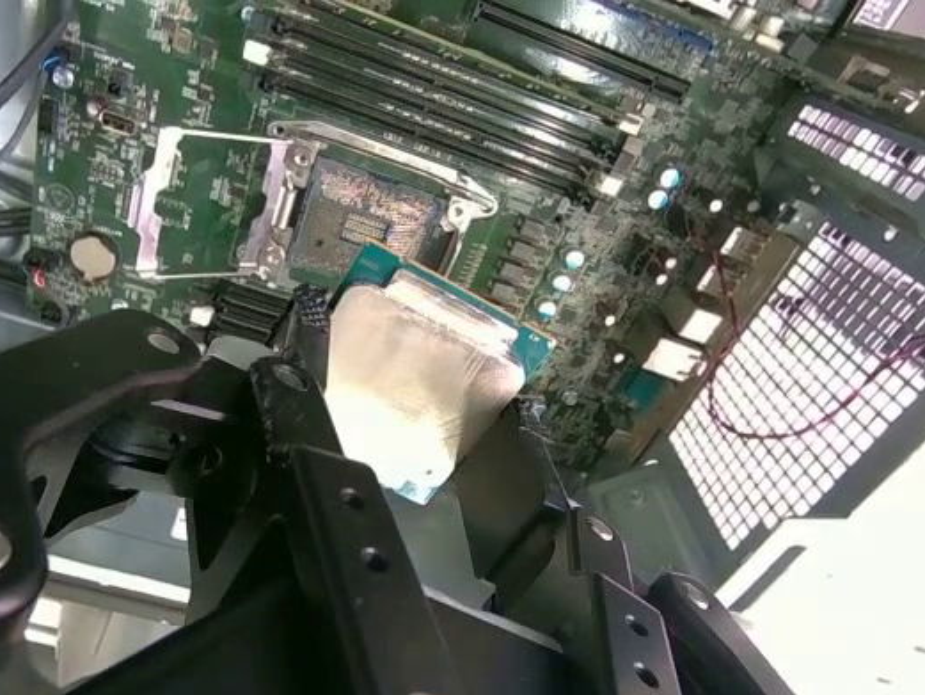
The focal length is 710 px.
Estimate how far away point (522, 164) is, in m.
0.294
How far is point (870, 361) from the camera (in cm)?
23.0
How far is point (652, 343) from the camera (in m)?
0.317
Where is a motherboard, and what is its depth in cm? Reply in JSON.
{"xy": [547, 151], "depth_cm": 29.0}
